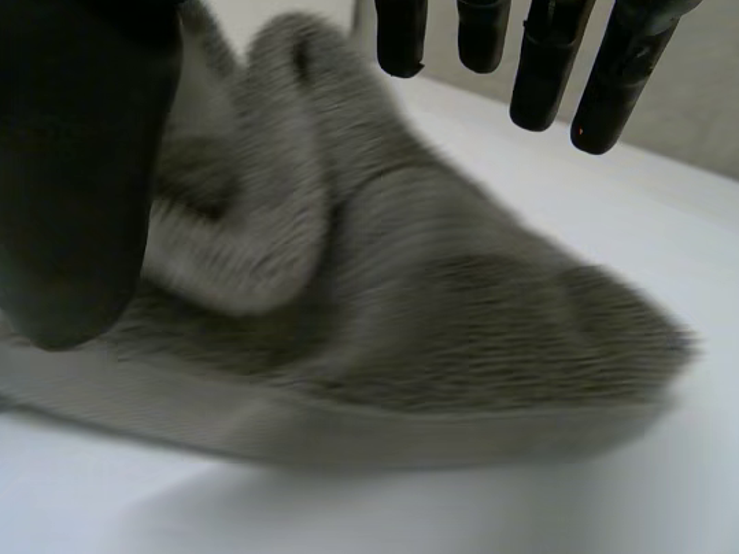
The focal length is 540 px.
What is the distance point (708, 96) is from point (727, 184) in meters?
0.091

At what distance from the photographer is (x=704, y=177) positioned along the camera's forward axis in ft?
1.720

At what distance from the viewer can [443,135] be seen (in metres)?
0.593

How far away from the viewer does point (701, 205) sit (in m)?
0.471

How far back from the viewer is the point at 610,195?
18.79 inches

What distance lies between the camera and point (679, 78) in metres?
0.540

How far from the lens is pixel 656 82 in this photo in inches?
21.91

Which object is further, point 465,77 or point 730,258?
point 465,77

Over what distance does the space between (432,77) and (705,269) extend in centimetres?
51.6

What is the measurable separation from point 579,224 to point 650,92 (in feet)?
0.802

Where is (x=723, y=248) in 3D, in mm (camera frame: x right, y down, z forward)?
(269, -21, 404)

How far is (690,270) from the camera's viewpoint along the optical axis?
37.5 cm

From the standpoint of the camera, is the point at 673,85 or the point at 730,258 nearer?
the point at 730,258

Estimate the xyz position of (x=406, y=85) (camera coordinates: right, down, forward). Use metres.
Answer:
(0.052, -0.270, 0.753)

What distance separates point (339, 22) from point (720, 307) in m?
0.718

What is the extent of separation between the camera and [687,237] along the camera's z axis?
0.416 metres

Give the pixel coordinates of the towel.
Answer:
[422,309]
